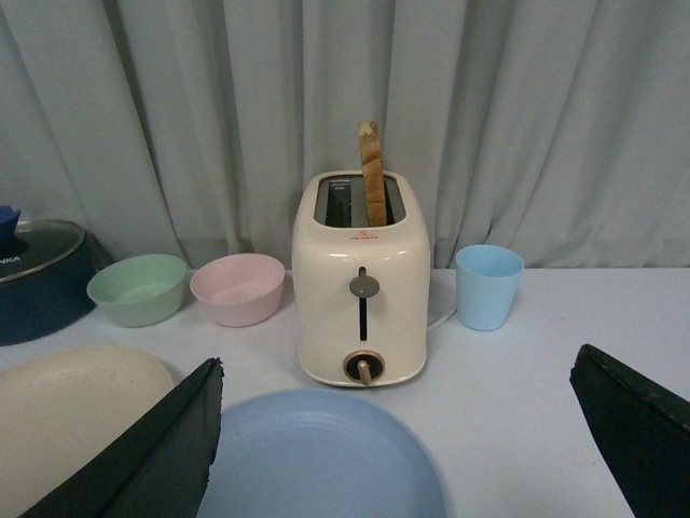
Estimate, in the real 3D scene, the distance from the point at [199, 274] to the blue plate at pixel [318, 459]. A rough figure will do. 294 mm
